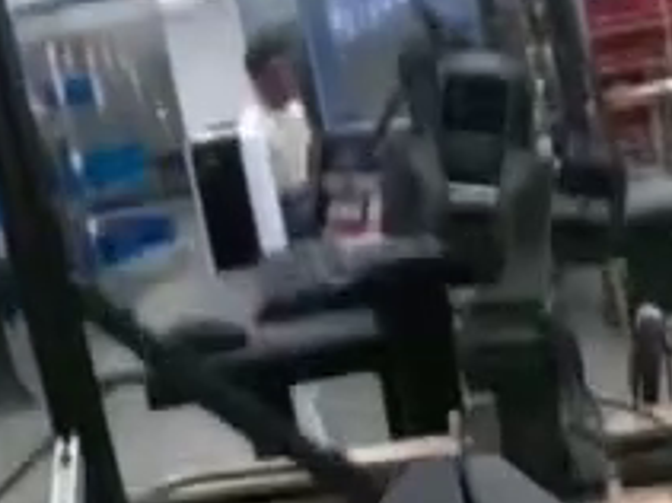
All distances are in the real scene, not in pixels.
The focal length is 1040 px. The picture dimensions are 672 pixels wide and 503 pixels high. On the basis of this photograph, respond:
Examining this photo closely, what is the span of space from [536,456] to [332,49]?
0.910m

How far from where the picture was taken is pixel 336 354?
4.234ft

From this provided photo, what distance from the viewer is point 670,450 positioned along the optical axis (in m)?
0.835

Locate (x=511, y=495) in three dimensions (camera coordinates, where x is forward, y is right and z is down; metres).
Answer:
(0.090, 0.016, 0.022)

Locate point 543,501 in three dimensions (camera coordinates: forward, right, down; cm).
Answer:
(9.0, 1.9, 2.3)

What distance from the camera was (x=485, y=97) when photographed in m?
0.656

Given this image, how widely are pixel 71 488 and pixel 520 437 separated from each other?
1.216 ft

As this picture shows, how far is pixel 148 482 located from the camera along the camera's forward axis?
0.996m

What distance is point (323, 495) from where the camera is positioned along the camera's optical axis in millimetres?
885

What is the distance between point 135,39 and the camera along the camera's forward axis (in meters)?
4.788

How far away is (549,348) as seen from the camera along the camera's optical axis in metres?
0.778

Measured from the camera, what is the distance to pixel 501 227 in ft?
2.038

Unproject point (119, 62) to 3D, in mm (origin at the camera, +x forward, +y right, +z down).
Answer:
(4783, -993, -863)

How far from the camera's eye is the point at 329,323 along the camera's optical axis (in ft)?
4.391
